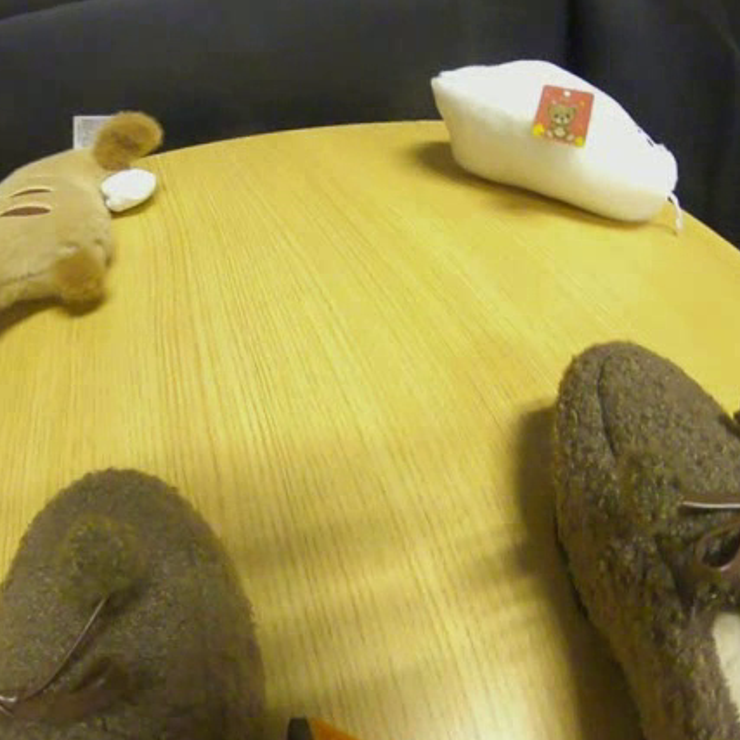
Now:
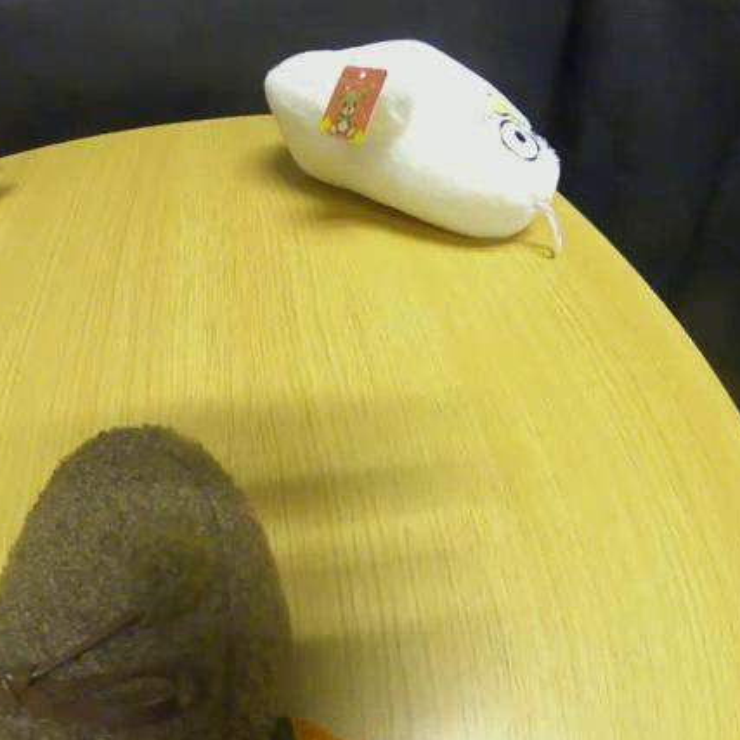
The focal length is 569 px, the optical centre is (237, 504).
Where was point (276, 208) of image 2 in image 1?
[467, 199]
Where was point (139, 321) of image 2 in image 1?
[440, 288]
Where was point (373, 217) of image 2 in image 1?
[543, 205]
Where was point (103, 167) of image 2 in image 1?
[250, 168]
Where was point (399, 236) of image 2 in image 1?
[576, 222]
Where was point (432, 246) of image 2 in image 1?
[603, 230]
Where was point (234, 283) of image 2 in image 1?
[493, 258]
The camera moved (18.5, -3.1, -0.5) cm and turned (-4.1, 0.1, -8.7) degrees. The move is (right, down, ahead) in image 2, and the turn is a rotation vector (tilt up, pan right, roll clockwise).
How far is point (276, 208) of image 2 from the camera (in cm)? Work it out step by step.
Same point in image 1: (467, 199)
Lens distortion: too large to triangulate
Depth by eye ≈ 33.2 cm
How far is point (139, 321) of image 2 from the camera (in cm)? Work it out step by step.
Same point in image 1: (440, 288)
Lens distortion: too large to triangulate
Depth by eye ≈ 27.7 cm
